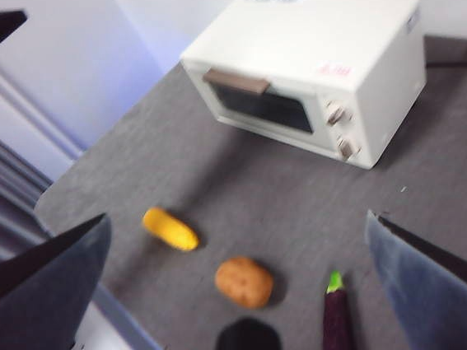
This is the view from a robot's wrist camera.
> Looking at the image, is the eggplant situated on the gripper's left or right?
right
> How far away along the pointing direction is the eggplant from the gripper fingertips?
24.7 centimetres
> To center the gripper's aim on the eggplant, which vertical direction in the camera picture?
down
